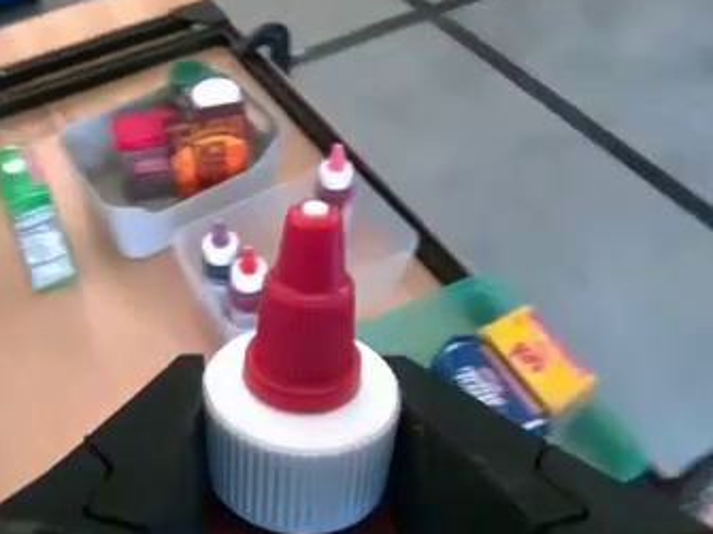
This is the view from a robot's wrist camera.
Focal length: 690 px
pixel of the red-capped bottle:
(296,422)
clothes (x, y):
not in frame
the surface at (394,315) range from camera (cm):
58.5
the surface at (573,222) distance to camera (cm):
192.1
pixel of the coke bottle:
can't see any coke bottle
